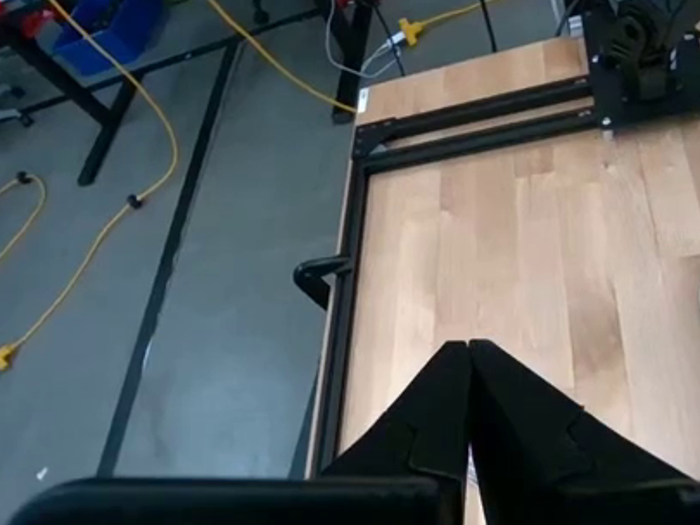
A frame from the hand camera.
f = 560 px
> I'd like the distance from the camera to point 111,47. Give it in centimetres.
320.4cm
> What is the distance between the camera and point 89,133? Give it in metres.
3.003m
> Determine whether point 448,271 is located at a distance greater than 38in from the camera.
nope
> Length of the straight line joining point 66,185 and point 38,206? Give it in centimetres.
16.3cm
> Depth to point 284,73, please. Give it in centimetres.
251.6cm
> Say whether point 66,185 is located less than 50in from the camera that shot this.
nope
